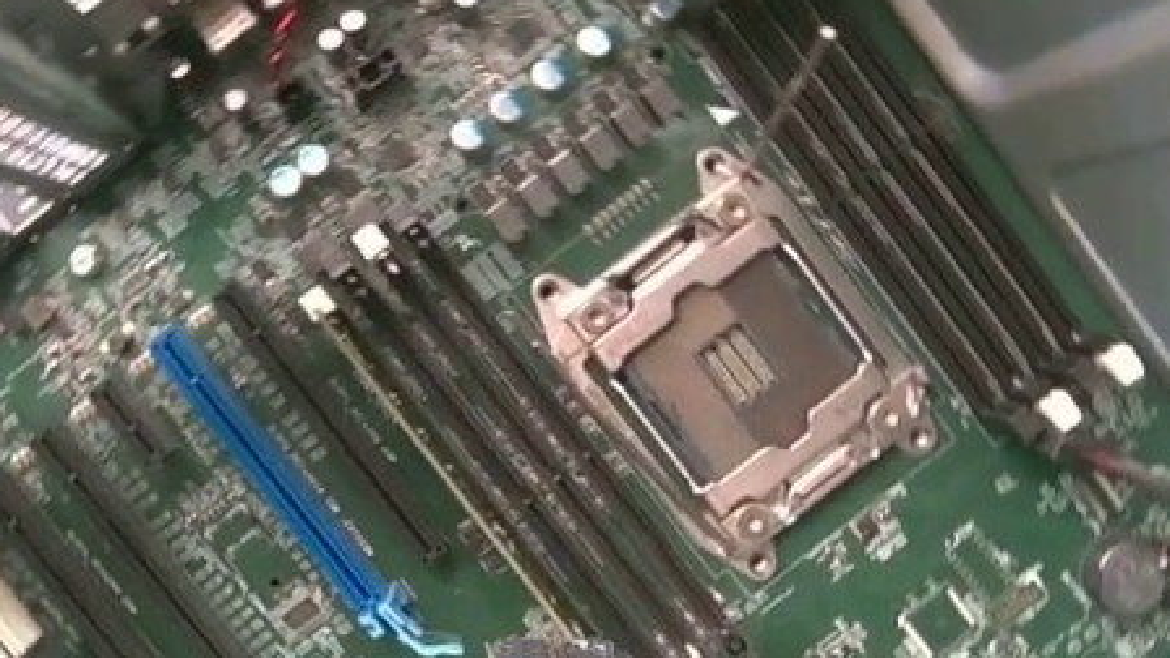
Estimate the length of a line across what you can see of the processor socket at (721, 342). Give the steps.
Actual size ≈ 8.4 cm
Edges: (643, 244), (837, 487)
Size in pixels = √((837 - 643)² + (487 - 244)²) = 311 px
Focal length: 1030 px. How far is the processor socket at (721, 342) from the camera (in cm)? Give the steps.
Distance = focal length × actual size / size in pixels = 1030 × 8.4 / 311 = 27.8 cm
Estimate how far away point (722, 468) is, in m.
0.279
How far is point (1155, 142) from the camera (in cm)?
22.8
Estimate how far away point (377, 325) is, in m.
0.275
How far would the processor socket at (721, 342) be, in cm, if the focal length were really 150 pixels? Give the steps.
Distance = focal length × actual size / size in pixels = 150 × 8.4 / 311 = 4.1 cm
